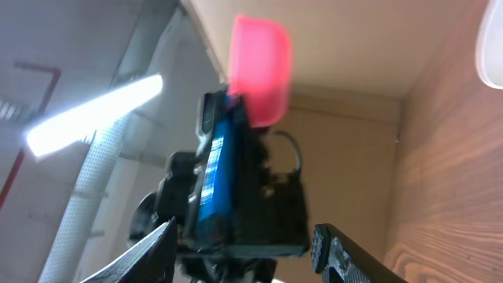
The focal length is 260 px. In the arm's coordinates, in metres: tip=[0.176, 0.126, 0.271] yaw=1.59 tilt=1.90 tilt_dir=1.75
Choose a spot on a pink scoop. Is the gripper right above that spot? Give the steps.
Pink scoop: pixel (261, 44)
Spot straight below the gripper: right of the image
Offset right in the image ≈ 0.097 m, ignoring height (the point only appears left of the landing spot because of the viewpoint)
Offset up in the image ≈ -0.046 m
Image right, in the arm's axes = (cos(yaw), sin(yaw)) = (cos(1.59), sin(1.59)) = (-0.019, 1.000)
Image up, in the arm's axes = (-sin(yaw), cos(yaw)) = (-1.000, -0.019)
Move = offset right × image right + offset up × image up = 0.097 × (-0.019, 1.000) + (-0.046) × (-1.000, -0.019) = (0.044, 0.098) m
Goal = tip + move = (0.176, 0.126) + (0.044, 0.098) = (0.220, 0.224) m
Distance to move = √(0.044² + 0.098²) = 0.107 m
Lined up (within 0.02 m)? 0.107 ≥ 0.02, so no
